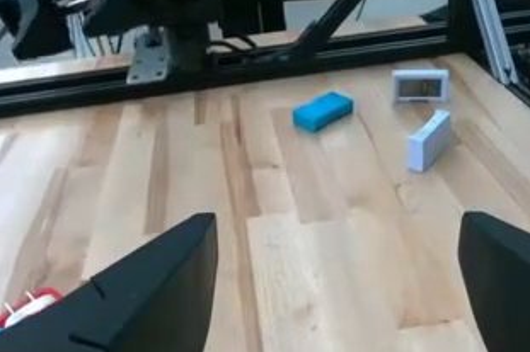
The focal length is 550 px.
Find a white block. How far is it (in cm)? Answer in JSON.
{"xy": [420, 85], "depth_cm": 61.5}
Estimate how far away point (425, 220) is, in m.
0.444
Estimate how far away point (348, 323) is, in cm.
36.1
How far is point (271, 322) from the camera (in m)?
0.368
